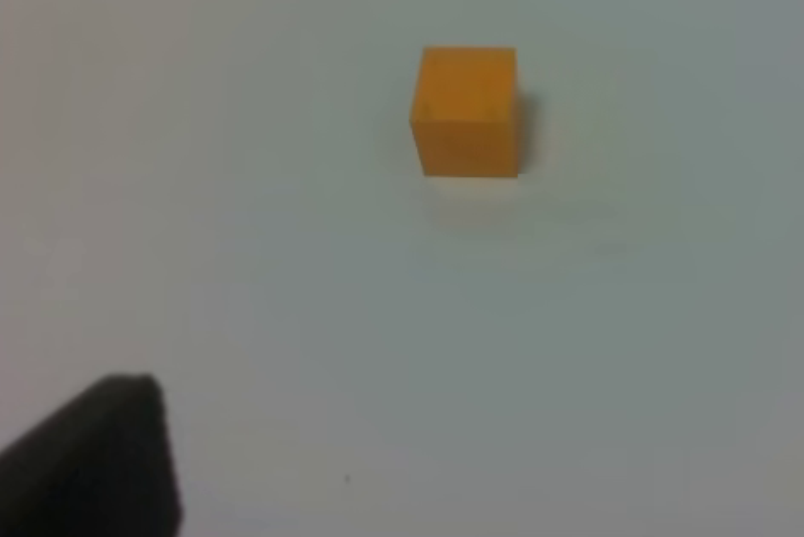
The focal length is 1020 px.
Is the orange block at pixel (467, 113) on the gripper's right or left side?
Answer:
left
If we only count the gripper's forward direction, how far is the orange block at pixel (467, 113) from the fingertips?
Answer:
Around 11.2 inches to go.
